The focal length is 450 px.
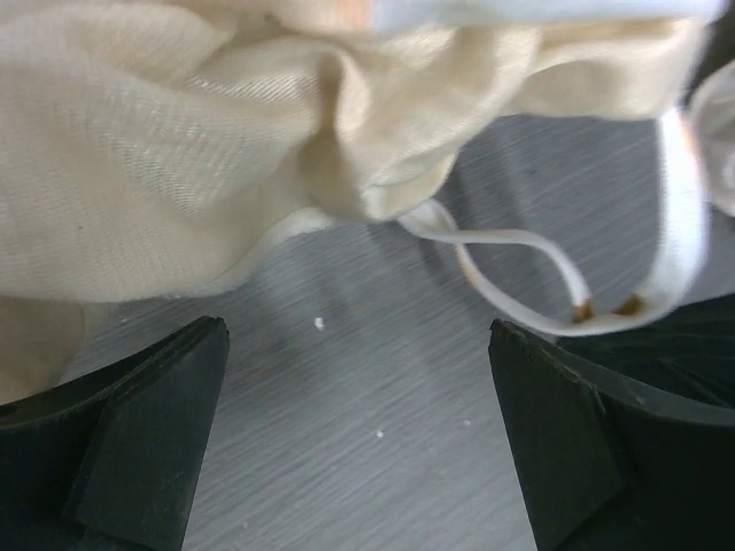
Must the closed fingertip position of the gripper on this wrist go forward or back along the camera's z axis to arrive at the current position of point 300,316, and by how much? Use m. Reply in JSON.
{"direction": "forward", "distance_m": 0.049}

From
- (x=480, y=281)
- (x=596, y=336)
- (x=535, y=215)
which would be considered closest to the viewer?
(x=596, y=336)

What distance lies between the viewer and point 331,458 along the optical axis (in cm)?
20.6

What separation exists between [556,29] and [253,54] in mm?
54

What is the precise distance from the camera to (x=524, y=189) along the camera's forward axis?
24.2 centimetres

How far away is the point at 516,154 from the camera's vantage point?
0.787 ft

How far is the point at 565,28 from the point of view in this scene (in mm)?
81

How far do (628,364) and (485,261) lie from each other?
8.9 cm

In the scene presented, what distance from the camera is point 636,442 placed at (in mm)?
71

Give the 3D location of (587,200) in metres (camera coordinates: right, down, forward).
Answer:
(0.127, -0.045, 0.260)

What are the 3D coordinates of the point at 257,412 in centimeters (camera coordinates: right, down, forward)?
(-4.7, 5.8, 19.3)

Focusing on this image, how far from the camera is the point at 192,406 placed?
0.119 metres

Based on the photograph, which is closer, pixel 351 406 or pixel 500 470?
pixel 351 406

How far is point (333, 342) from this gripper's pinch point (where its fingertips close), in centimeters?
5.8

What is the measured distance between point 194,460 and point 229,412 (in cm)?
6.8

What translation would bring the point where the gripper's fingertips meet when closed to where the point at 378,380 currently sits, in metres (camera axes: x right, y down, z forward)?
(0.008, 0.030, 0.064)

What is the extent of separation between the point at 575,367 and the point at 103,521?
0.100 m

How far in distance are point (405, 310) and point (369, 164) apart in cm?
13.5

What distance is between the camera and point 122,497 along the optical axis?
0.278 feet

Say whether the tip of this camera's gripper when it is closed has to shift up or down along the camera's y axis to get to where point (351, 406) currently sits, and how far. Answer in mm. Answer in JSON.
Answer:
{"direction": "down", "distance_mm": 41}

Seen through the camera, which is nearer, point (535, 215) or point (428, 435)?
point (428, 435)

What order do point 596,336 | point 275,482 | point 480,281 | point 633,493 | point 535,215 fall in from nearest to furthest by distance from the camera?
point 633,493, point 596,336, point 275,482, point 480,281, point 535,215

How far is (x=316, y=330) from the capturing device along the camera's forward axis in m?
0.201

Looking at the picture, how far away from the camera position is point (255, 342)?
19.1 cm

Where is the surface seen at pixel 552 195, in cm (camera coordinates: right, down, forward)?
(10.3, -4.6, 25.0)

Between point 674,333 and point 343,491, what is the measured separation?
152mm

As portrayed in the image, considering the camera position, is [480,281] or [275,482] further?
[480,281]
